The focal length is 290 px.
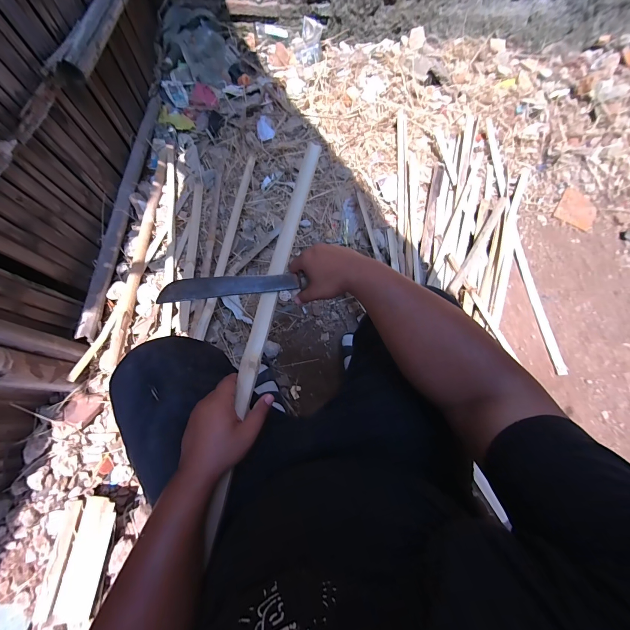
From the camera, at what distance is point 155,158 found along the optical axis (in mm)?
1038

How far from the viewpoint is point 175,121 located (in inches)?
42.59

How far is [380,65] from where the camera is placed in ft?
3.95

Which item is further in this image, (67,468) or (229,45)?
(229,45)

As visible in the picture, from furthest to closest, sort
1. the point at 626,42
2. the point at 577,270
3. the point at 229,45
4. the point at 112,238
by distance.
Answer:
1. the point at 626,42
2. the point at 229,45
3. the point at 577,270
4. the point at 112,238

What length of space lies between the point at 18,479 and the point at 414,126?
1.57 m

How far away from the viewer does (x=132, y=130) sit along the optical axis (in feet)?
3.31

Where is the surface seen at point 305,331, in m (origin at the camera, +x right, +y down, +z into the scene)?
(-0.030, 0.049, 0.878)

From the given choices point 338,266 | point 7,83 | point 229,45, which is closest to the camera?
point 338,266

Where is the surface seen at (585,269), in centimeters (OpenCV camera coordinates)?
(88.8, -15.1, 94.9)

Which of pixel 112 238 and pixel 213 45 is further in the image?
pixel 213 45

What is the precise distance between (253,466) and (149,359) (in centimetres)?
21.4

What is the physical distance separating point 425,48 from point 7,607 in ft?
6.97

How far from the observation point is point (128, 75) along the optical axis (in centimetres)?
100.0

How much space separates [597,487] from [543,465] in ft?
0.11

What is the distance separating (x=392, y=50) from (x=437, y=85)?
26.1cm

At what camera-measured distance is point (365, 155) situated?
1.05 m

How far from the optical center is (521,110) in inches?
44.44

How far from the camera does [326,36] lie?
1.24 metres

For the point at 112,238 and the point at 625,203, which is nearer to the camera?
the point at 112,238

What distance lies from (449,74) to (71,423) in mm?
1770

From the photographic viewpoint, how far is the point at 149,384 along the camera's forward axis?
406mm

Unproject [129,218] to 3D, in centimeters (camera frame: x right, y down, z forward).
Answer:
(-58.0, -30.2, 90.5)
